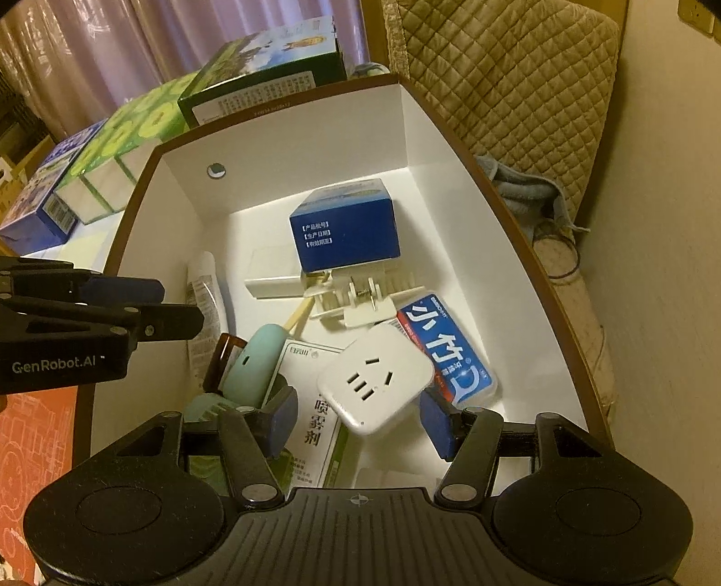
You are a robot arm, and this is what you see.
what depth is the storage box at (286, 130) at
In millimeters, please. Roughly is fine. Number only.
292
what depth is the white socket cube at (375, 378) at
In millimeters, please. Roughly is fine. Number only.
180
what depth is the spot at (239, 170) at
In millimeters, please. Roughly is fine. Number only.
318
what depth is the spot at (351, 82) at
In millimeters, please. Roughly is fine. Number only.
265
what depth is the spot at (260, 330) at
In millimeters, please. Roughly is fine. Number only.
240
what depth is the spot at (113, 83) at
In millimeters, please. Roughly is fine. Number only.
1069
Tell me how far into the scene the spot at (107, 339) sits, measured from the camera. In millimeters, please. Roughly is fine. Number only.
95
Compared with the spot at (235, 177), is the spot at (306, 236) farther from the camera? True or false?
false
